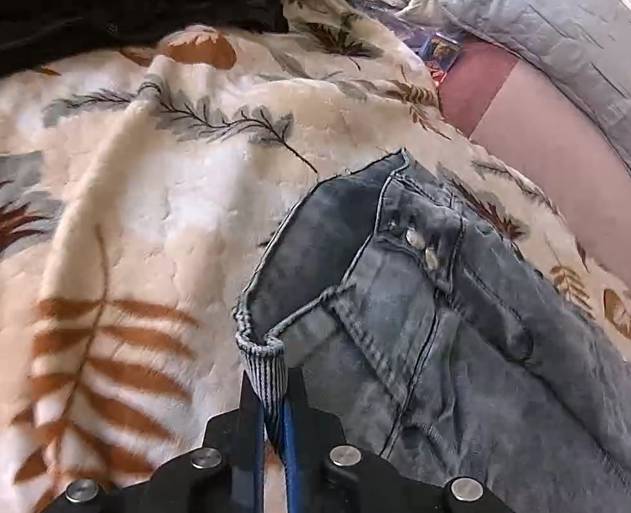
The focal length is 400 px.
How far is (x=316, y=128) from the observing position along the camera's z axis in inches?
12.87

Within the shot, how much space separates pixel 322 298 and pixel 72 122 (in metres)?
0.21

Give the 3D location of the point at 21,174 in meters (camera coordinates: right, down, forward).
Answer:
(-0.168, -0.051, 0.180)

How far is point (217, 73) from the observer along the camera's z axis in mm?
337

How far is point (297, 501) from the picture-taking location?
6.8 cm

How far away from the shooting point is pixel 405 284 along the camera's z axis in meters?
0.24

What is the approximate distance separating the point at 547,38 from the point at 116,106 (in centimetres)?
67.5

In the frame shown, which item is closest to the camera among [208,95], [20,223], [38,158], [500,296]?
[20,223]

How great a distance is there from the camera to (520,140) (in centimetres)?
62.1

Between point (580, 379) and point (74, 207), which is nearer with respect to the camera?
point (74, 207)

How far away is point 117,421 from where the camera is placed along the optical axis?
137mm

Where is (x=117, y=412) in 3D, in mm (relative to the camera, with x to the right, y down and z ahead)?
(-80, 64, 139)

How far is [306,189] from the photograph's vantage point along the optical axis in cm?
28.8

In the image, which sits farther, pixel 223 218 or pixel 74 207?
pixel 223 218

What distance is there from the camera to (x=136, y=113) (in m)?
0.23

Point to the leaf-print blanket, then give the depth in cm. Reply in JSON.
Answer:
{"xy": [62, 222], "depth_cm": 16.4}

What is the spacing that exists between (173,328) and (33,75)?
253 millimetres

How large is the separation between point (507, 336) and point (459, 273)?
6.0cm
